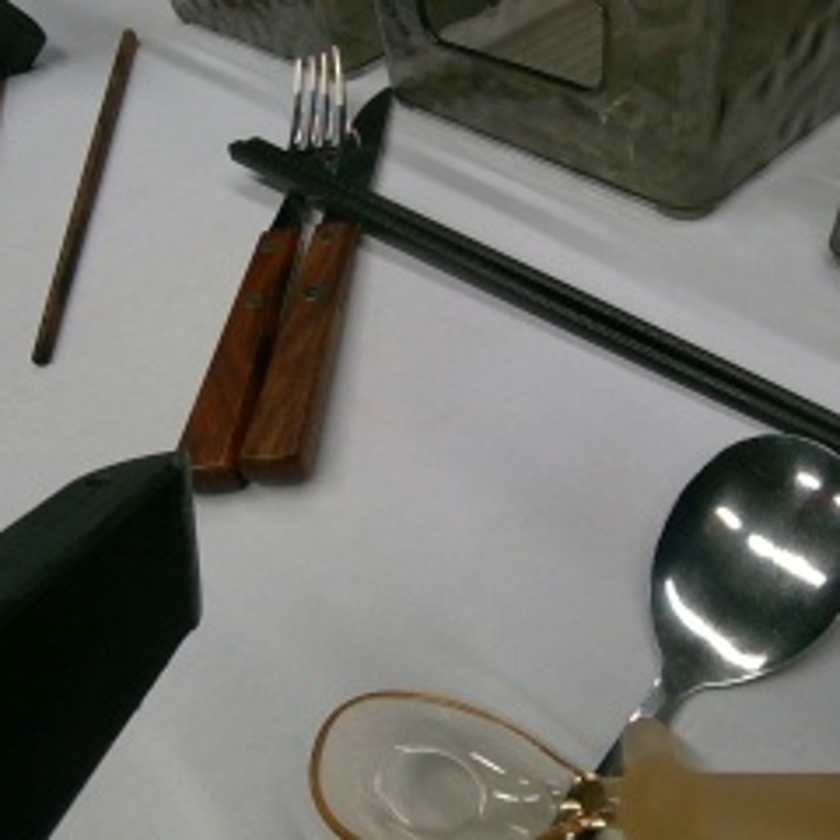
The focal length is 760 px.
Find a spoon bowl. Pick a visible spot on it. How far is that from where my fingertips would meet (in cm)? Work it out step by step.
Where the fingertips would meet: at (542, 464), depth ≈ 11.2 cm
Spoon bowl: at (757, 558), depth ≈ 14.2 cm
Ahead = object depth - fingertip depth = 14.2 - 11.2 = 3.0 cm
Right of the fingertips ≈ 4.3 cm
Down from the fingertips ≈ 1.9 cm
Distance = √(ahead² + right² + down²) = √(3.0² + 4.3² + 1.9²) = 5.6 cm
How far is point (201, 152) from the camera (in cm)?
30.2
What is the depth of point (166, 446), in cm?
19.6
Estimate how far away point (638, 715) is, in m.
0.136
